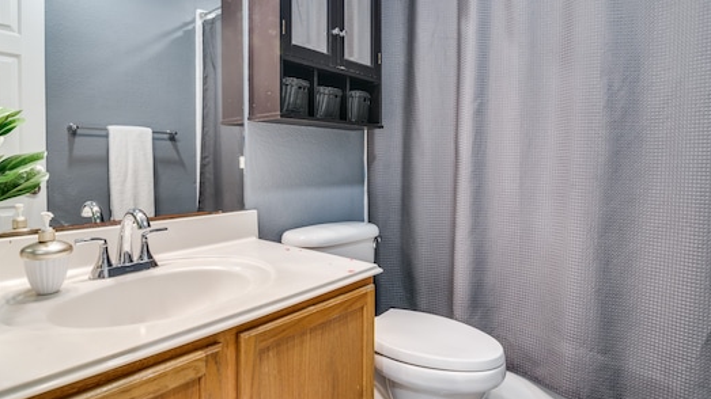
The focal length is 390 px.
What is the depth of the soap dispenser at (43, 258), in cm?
79.1
